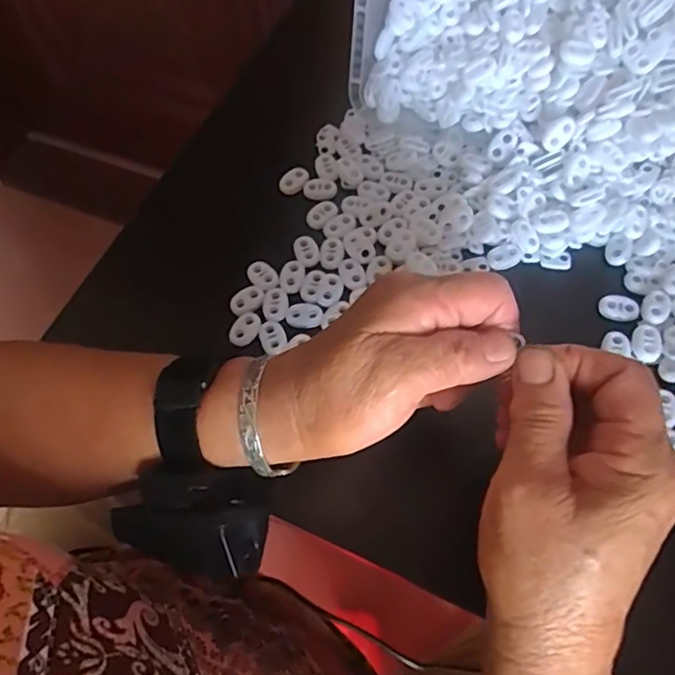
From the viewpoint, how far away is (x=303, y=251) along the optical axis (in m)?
0.375

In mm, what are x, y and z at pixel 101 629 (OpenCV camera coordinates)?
(-89, 110, 219)

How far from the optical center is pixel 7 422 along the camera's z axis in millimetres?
274

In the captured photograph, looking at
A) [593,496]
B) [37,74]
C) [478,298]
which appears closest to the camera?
[593,496]

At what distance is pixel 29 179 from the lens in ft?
5.169

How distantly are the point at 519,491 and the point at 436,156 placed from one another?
0.263 meters

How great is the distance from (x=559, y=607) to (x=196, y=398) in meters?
0.161

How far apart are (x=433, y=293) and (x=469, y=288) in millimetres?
16

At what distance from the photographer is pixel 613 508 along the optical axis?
7.97 inches

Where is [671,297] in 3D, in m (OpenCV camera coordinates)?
(0.196, -0.024, 0.343)

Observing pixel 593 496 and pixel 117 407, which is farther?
pixel 117 407

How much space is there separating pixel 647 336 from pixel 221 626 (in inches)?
11.55

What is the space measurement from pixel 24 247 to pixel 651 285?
5.023 feet

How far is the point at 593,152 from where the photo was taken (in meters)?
0.364

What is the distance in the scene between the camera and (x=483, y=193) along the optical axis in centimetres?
37.7

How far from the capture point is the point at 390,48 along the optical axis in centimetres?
39.1

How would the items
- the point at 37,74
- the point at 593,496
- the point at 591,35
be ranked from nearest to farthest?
the point at 593,496, the point at 591,35, the point at 37,74

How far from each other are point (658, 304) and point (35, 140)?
152.1cm

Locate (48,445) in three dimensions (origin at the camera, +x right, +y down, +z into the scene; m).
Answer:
(-0.136, 0.050, 0.274)

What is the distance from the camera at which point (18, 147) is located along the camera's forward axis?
4.862 ft

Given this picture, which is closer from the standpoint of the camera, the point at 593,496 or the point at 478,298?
the point at 593,496

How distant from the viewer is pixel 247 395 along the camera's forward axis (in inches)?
9.81
